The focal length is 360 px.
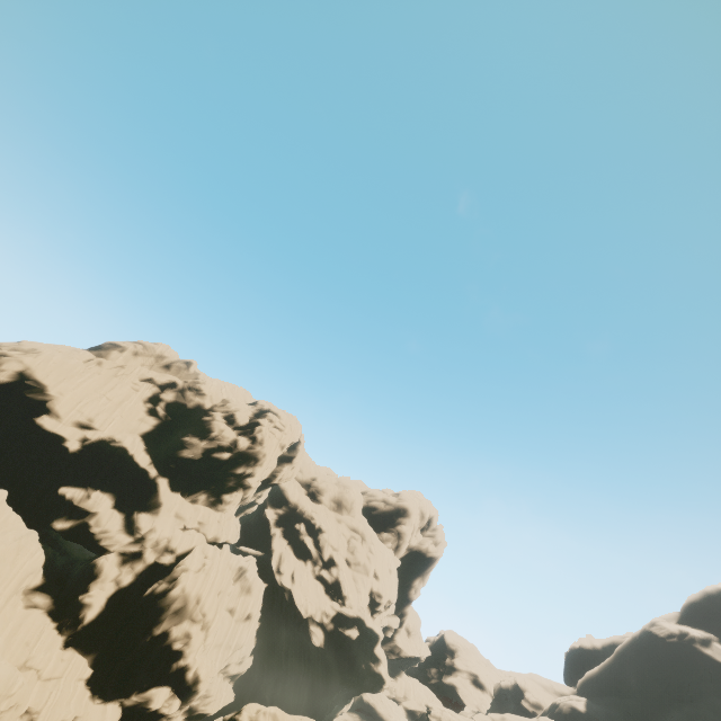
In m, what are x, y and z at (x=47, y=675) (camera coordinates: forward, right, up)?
(28.81, -24.99, -25.17)

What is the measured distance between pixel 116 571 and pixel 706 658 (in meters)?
86.5

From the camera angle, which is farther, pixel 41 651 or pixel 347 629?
pixel 347 629

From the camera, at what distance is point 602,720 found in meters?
56.8

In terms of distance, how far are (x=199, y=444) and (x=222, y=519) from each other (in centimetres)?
984

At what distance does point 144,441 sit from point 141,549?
1370cm

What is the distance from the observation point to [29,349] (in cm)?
4378

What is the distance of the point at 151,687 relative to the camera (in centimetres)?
3438

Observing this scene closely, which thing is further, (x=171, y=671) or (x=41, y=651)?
(x=171, y=671)

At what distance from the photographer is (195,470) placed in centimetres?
4594

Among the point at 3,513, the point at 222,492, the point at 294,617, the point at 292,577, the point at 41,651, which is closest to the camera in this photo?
the point at 41,651

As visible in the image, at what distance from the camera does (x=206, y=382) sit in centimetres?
5725

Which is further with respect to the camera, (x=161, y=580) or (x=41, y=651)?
(x=161, y=580)

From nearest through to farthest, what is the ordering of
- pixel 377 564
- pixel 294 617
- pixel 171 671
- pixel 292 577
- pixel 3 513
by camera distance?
pixel 3 513
pixel 171 671
pixel 294 617
pixel 292 577
pixel 377 564

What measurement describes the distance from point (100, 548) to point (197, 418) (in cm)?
2041

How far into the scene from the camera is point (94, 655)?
3228cm

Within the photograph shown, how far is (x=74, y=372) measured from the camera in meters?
45.2

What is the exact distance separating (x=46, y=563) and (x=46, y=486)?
817 cm

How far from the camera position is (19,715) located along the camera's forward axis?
2652 cm

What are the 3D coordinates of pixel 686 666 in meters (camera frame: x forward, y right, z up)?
(57.78, 52.27, -49.02)

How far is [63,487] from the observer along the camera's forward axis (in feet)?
124

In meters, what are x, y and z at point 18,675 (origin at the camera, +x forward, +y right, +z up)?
(26.05, -24.70, -22.75)

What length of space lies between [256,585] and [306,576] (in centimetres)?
1149
